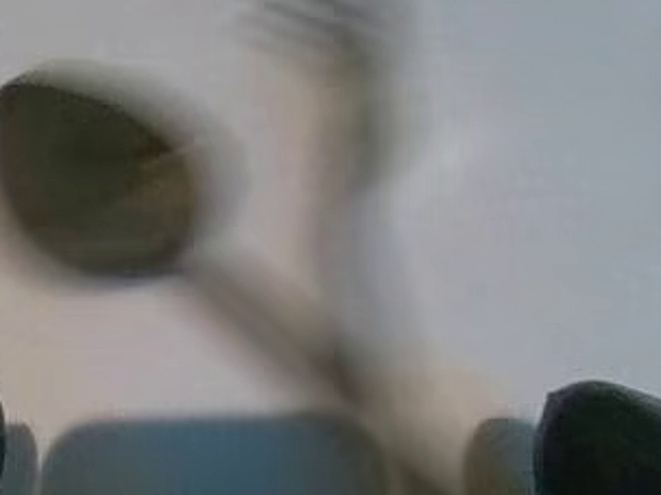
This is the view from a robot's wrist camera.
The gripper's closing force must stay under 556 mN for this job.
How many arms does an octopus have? Eight arms
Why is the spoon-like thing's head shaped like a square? Its head isn't square; it's rounded, like an oval.
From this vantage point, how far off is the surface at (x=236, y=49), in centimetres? 21.0
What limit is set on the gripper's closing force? The closing force must stay under 556 mN.
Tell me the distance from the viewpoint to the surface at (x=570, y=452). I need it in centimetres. 9.9
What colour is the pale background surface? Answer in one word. White
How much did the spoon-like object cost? The photo can't show what it cost, so I can't tell.
